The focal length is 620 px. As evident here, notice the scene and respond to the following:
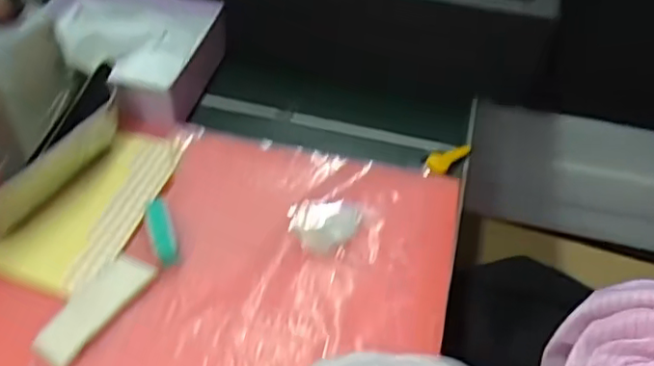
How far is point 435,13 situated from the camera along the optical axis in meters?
0.454

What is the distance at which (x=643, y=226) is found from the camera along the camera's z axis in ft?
3.286

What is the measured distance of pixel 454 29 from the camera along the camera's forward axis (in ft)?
1.533

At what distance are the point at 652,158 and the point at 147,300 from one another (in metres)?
0.802

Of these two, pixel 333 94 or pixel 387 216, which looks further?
pixel 333 94

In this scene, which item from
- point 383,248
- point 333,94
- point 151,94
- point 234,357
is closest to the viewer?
point 234,357

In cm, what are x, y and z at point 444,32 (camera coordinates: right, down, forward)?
(8.9, -11.5, 47.4)

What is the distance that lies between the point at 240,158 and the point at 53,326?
15.6cm

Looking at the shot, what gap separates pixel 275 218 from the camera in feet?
1.286

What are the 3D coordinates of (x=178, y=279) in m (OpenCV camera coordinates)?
(-0.085, 0.056, 0.358)

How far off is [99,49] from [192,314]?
214 millimetres

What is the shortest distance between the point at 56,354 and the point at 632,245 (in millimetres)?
965

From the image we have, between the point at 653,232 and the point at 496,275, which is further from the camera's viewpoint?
the point at 653,232

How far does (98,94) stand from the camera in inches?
16.18

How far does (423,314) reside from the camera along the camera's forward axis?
13.82 inches

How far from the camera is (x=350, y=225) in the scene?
1.261 ft

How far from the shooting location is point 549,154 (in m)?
0.881

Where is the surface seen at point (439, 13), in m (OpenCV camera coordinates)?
(0.081, -0.123, 0.451)

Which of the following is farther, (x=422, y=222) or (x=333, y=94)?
(x=333, y=94)

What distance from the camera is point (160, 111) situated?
432 millimetres

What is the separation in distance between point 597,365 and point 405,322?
10.0 centimetres

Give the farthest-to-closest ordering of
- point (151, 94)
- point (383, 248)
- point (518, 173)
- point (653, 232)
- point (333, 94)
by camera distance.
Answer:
point (653, 232), point (518, 173), point (333, 94), point (151, 94), point (383, 248)

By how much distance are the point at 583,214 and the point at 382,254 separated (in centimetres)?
72.4
